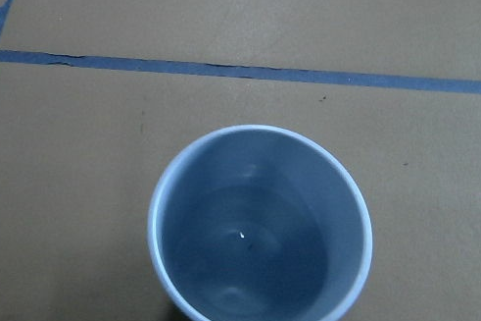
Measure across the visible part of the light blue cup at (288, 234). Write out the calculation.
Actual size ≈ 8.0 cm
Endpoints: (148, 234), (371, 234)
Size in the image = 371 - 148 = 223 px
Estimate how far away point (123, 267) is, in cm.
25.7
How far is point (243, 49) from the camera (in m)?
0.325
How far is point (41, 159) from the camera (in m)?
0.290
